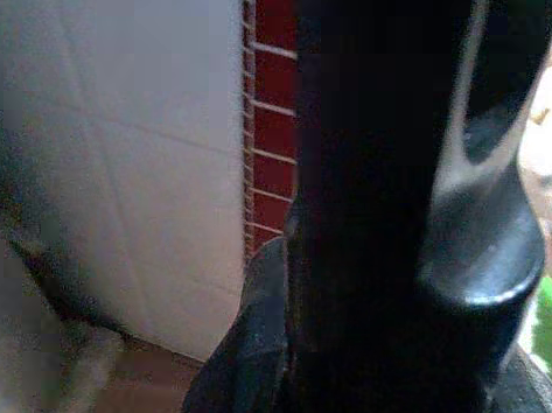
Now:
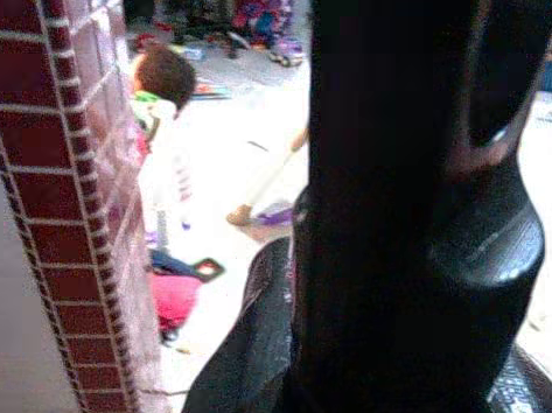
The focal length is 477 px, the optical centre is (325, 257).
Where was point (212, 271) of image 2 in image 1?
hidden
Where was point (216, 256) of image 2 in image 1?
hidden
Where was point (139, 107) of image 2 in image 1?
hidden
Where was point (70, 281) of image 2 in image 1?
[273, 172]
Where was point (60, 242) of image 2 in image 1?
[275, 130]
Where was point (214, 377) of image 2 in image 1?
on the gripper
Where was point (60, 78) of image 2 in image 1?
out of view
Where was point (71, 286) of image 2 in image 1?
[272, 177]
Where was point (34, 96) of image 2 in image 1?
out of view
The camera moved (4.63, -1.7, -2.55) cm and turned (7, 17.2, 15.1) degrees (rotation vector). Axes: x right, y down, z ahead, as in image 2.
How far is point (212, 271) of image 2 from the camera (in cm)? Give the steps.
Same point in image 1: hidden, so can't triangulate
Depth ≈ 118.8 cm
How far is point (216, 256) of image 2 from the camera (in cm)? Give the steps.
Same point in image 1: hidden, so can't triangulate
Depth ≈ 123.2 cm
